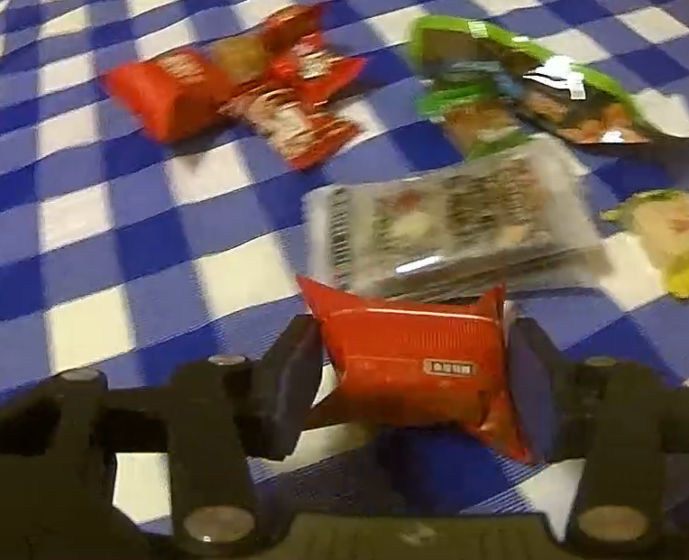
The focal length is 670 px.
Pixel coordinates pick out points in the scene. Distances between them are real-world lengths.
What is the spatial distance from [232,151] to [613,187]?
14.1 centimetres

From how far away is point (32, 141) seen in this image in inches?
10.63

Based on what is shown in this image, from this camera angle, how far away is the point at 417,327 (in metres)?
0.147

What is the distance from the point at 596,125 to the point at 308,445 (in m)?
0.142

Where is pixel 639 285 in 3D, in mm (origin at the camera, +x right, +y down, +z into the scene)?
(88, 4, 189)

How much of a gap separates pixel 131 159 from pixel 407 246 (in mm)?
129

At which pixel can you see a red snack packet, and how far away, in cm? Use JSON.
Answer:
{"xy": [427, 373], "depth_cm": 14.3}

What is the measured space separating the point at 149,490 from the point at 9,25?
306 mm

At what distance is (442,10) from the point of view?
300 mm

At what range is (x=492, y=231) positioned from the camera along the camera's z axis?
0.184 metres

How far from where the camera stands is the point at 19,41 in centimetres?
33.1

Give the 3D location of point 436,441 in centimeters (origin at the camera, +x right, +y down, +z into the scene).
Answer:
(2.3, 4.2, 16.9)

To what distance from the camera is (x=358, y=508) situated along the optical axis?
0.527ft

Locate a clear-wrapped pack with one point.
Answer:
(454, 238)

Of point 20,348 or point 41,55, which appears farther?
point 41,55

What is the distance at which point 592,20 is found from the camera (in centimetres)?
28.4

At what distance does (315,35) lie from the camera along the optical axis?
0.271m

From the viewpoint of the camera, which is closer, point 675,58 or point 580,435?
point 580,435
